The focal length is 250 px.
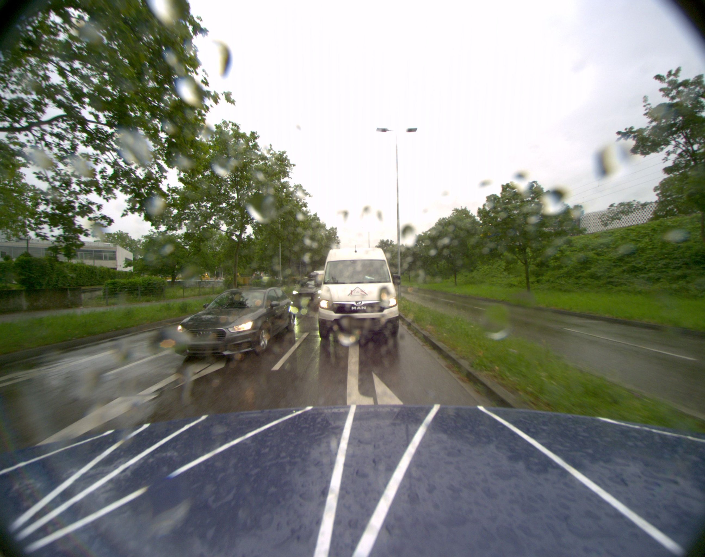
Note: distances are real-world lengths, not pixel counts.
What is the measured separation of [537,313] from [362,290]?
1225cm

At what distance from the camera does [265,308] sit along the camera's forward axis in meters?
6.05

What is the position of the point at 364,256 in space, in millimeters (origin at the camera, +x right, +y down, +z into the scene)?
(337, -761, 7779)

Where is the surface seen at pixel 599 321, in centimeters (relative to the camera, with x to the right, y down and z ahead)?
(963, 158, 969)

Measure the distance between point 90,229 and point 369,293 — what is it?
1171 cm

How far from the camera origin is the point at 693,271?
47.2ft

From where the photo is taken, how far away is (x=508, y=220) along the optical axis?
1762 cm

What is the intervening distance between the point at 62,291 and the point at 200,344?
1875cm

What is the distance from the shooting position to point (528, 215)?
57.4 ft

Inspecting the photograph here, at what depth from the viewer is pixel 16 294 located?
43.7ft

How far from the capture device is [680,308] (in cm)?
988

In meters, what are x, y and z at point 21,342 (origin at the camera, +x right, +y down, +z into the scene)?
(-7.88, 1.44, 5.86)

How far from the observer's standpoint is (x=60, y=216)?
348 inches

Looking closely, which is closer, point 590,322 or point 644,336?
point 644,336

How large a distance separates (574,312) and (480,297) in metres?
8.37

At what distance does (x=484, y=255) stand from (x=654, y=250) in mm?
10944

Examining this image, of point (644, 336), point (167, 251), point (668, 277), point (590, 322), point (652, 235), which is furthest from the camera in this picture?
point (167, 251)

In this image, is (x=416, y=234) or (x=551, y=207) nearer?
(x=551, y=207)

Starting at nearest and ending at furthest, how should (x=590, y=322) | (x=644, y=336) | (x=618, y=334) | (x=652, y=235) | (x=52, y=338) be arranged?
(x=52, y=338) → (x=644, y=336) → (x=618, y=334) → (x=590, y=322) → (x=652, y=235)

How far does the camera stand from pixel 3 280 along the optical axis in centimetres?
1314

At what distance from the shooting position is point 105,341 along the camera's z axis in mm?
7341

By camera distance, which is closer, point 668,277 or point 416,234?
point 668,277

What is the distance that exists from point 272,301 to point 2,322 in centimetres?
1332
